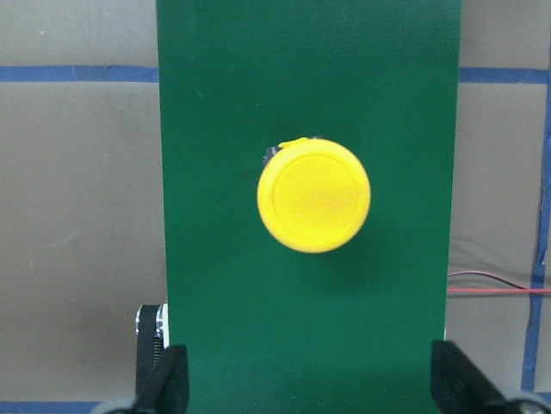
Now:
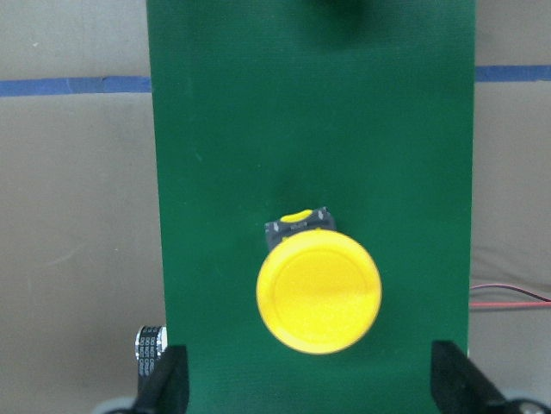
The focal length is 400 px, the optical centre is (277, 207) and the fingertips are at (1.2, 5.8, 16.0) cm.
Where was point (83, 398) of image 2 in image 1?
[83, 373]
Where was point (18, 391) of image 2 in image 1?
[18, 367]
